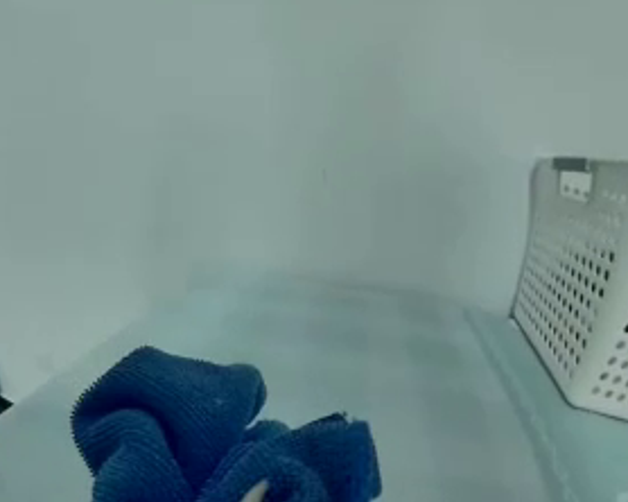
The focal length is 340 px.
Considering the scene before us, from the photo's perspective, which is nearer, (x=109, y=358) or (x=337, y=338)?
(x=109, y=358)

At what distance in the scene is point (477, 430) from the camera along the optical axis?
253mm

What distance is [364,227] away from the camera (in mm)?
523

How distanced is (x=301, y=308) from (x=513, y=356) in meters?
0.26

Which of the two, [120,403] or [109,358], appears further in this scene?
[109,358]

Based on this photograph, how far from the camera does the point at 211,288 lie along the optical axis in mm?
471

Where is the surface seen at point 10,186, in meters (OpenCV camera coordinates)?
(-0.676, -0.194, 0.598)

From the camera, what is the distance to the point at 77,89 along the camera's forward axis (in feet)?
1.76

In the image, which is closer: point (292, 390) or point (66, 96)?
point (292, 390)

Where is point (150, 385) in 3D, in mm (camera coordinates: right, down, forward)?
(-47, 39, 87)

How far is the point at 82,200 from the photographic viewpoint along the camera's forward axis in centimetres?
58.0

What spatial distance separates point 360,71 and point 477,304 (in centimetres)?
35.9

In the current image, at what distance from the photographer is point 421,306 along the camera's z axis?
0.49m

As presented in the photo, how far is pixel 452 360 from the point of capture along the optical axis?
1.170 feet

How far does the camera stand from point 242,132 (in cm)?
52.0

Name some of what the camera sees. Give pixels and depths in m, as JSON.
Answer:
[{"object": "cloth", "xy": [172, 444], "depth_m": 0.079}]

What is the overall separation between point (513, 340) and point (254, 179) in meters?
0.42

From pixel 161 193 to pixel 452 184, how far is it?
449mm
